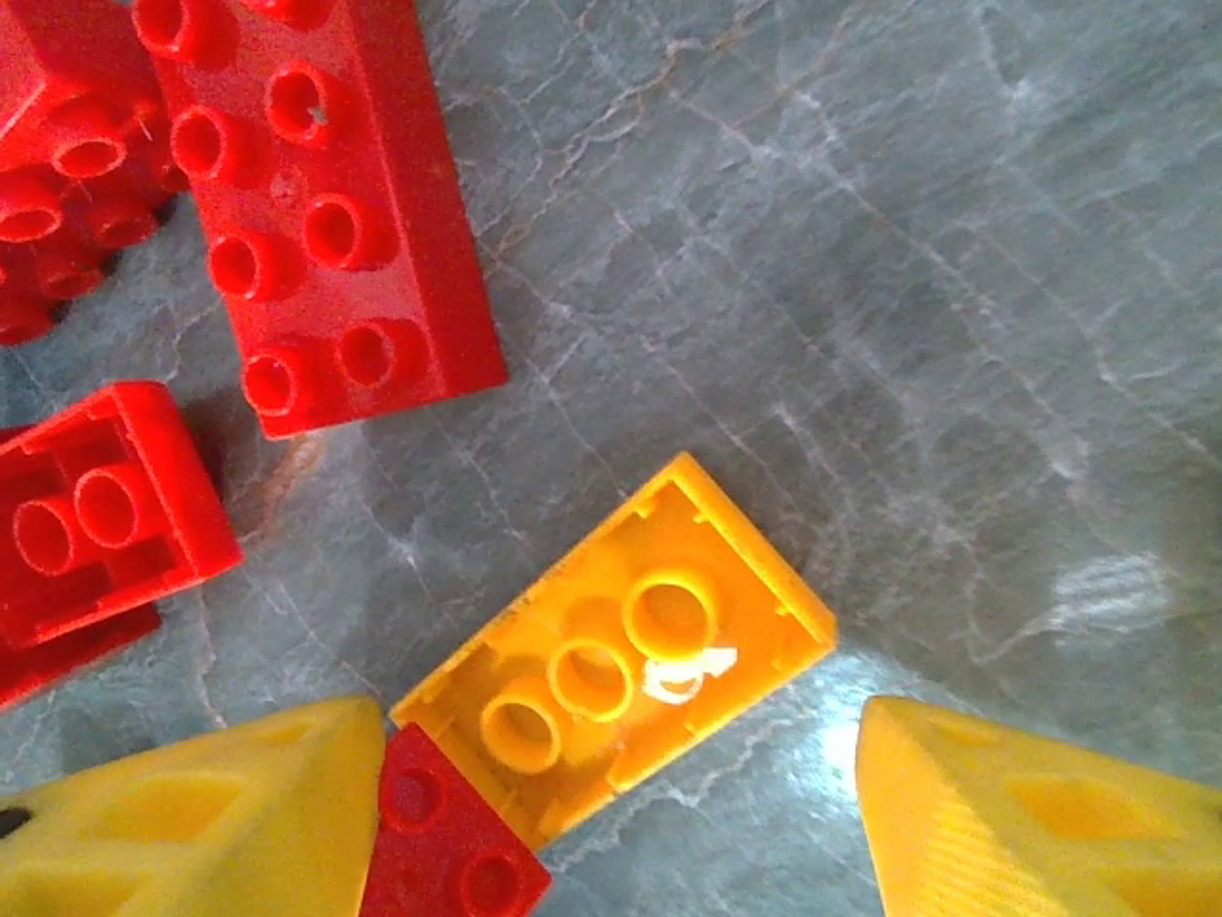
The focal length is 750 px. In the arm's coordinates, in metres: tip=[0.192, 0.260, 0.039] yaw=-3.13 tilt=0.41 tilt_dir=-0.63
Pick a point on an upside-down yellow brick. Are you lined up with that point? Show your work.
Upside-down yellow brick: pixel (621, 652)
Spot straight below the gripper: (653, 680)
Error right in the image ≈ -0.004 m
Error up in the image ≈ 0.003 m
Image right, in the arm's axes = (cos(yaw), sin(yaw)) = (cos(-3.13), sin(-3.13)) = (-1.000, -0.012)
Image up, in the arm's axes = (-sin(yaw), cos(yaw)) = (0.012, -1.000)
Move = error right · image right + error up · image up = -0.004 · (-1.000, -0.012) + 0.003 · (0.012, -1.000) = (0.004, -0.003) m
New position = tip + move = (0.192, 0.260) + (0.004, -0.003) = (0.196, 0.257) m
Length of the move = √(0.004² + (-0.003)²) = 0.005 m
Lined up (within 0.02 m)? 0.005 < 0.02, so yes
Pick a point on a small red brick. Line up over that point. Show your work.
Small red brick: pixel (449, 841)
Spot straight below the gripper: (653, 680)
Error right in the image ≈ -0.025 m
Error up in the image ≈ -0.022 m
Image right, in the arm's axes = (cos(yaw), sin(yaw)) = (cos(-3.13), sin(-3.13)) = (-1.000, -0.012)
Image up, in the arm's axes = (-sin(yaw), cos(yaw)) = (0.012, -1.000)
Move = error right · image right + error up · image up = -0.025 · (-1.000, -0.012) + (-0.022) · (0.012, -1.000) = (0.025, 0.022) m
New position = tip + move = (0.192, 0.260) + (0.025, 0.022) = (0.217, 0.282) m
Length of the move = √(0.025² + 0.022²) = 0.033 m
Lined up to begin with (within 0.02 m)? 0.033 ≥ 0.02, so no
